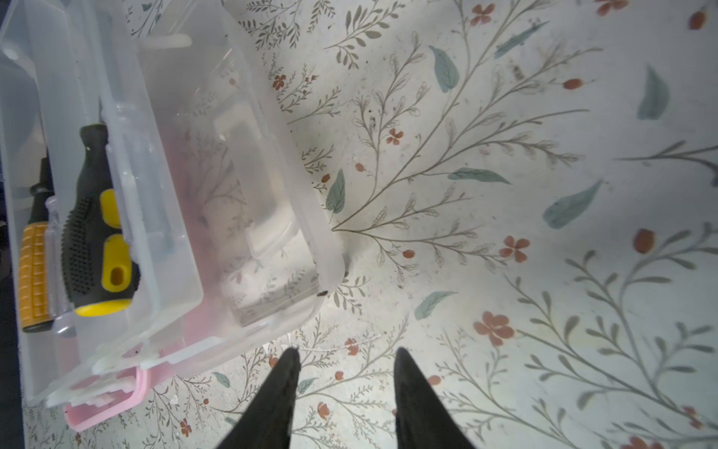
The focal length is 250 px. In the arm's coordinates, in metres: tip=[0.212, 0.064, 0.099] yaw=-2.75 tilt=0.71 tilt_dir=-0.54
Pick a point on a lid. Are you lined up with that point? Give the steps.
Lid: pixel (249, 116)
Spot straight below the gripper: (402, 306)
Offset right in the image ≈ -0.147 m
Offset up in the image ≈ 0.158 m
Image right, in the arm's axes = (cos(yaw), sin(yaw)) = (cos(-2.75), sin(-2.75)) = (-0.924, -0.382)
Image up, in the arm's axes = (-sin(yaw), cos(yaw)) = (0.382, -0.924)
Move = offset right × image right + offset up × image up = -0.147 × (-0.924, -0.382) + 0.158 × (0.382, -0.924) = (0.196, -0.090) m
Target = tip + move = (0.212, 0.064) + (0.196, -0.090) = (0.408, -0.026) m
Length of the move = √(0.196² + (-0.090)²) = 0.216 m
Lined up (within 0.02 m)? 0.216 ≥ 0.02, so no
